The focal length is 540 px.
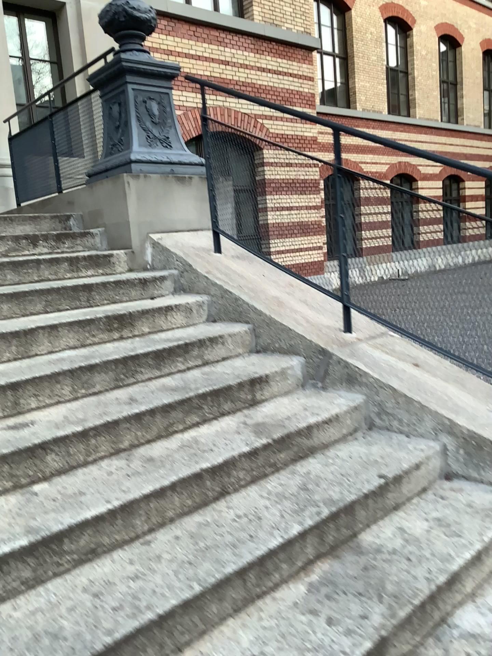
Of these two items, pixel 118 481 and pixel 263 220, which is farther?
pixel 263 220

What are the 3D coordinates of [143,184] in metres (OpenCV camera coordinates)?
(-0.64, -0.86, 3.43)

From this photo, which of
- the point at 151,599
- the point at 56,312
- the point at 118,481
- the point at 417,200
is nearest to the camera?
the point at 151,599

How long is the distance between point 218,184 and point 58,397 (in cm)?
171

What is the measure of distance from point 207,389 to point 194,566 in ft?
2.64

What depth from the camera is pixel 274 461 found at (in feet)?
6.58

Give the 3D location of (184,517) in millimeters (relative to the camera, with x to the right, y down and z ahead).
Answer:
(-192, 627, 1730)

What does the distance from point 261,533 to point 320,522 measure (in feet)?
0.74

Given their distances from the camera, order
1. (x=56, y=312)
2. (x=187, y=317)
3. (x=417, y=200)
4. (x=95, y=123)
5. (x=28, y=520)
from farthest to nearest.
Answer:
(x=95, y=123), (x=187, y=317), (x=56, y=312), (x=417, y=200), (x=28, y=520)

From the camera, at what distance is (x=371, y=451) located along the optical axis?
2119 mm

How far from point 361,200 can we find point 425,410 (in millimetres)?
1001

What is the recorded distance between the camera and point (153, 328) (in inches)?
107

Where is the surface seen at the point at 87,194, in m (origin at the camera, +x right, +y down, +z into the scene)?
(-1.07, -0.86, 3.69)

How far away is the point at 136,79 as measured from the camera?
3.54 metres

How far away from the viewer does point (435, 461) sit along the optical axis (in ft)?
6.82

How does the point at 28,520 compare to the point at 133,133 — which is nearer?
the point at 28,520

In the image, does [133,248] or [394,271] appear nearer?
[394,271]

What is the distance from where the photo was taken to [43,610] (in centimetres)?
132

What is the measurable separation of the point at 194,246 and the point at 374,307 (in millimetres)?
1255

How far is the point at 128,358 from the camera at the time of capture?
95.8 inches

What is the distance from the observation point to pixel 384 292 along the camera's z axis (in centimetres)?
255

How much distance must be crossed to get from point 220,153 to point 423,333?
159cm

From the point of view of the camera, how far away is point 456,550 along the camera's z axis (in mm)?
1685
